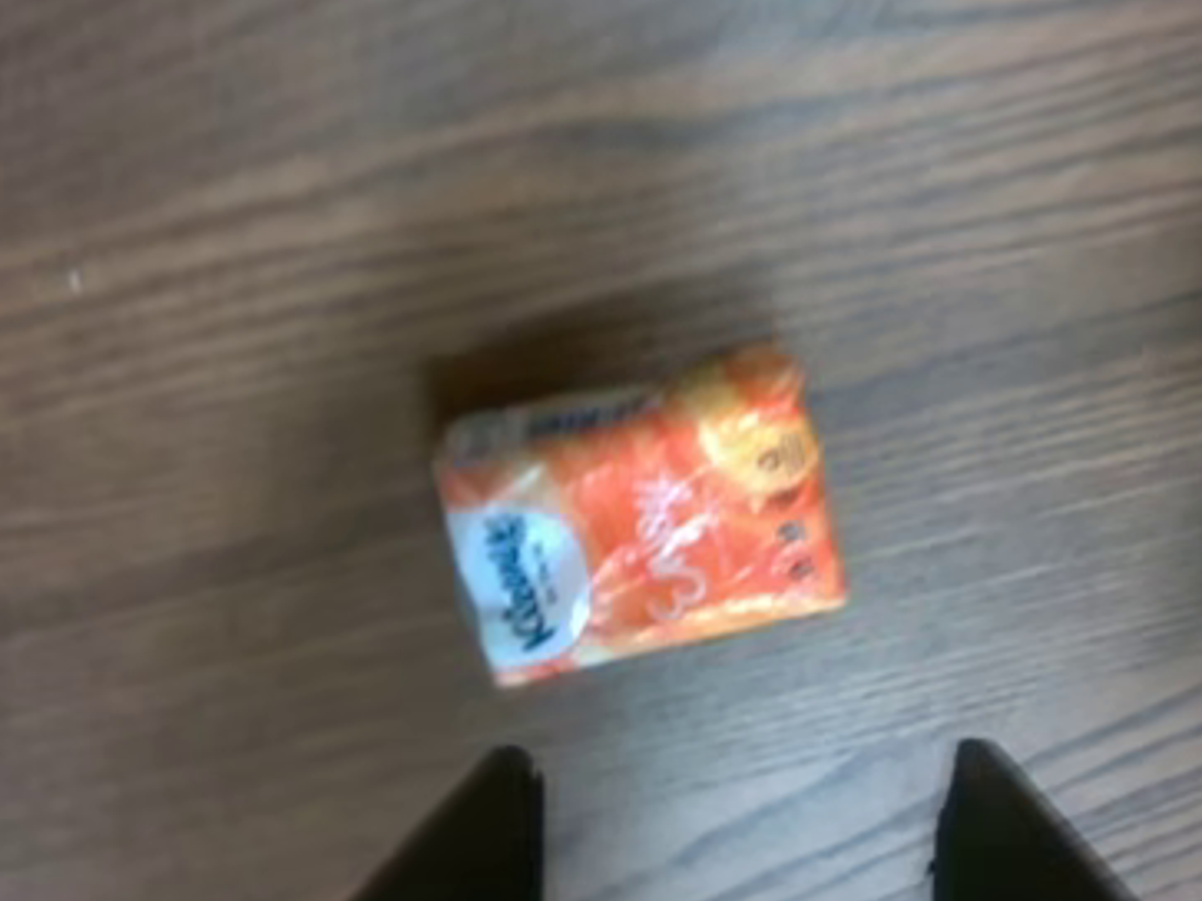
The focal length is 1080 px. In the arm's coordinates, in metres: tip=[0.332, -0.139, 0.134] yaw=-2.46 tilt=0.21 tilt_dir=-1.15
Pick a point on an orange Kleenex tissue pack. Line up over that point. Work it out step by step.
Orange Kleenex tissue pack: pixel (634, 498)
Where the gripper would land: (684, 456)
Offset right in the image ≈ -0.009 m
Offset up in the image ≈ -0.008 m
Image right, in the arm's axes = (cos(yaw), sin(yaw)) = (cos(-2.46), sin(-2.46)) = (-0.777, -0.630)
Image up, in the arm's axes = (-sin(yaw), cos(yaw)) = (0.630, -0.777)
Move = offset right × image right + offset up × image up = -0.009 × (-0.777, -0.630) + (-0.008) × (0.630, -0.777) = (0.002, 0.012) m
Goal = tip + move = (0.332, -0.139) + (0.002, 0.012) = (0.334, -0.127) m
Length of the move = √(0.002² + 0.012²) = 0.012 m
Lined up before the move (within 0.02 m)? 0.012 < 0.02, so yes
